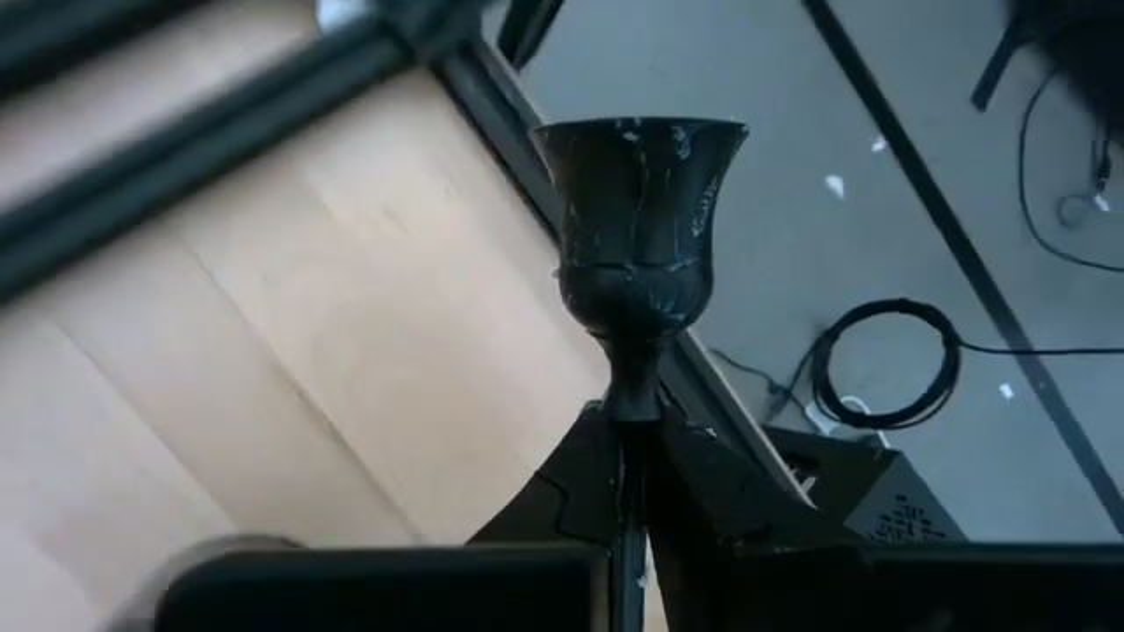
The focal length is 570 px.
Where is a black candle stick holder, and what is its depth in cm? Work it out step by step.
Pixel: (636, 195)
Opposite edges: (639, 118), (651, 418)
Size in the image = √((651 - 639)² + (418 - 118)²) = 300 px
True size ≈ 4.7 cm
Depth = focal length · true size / size in the image = 570 · 4.7 / 300 = 8.9 cm
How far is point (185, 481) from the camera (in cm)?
19.9
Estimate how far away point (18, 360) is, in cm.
18.7
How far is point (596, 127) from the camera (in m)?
0.081
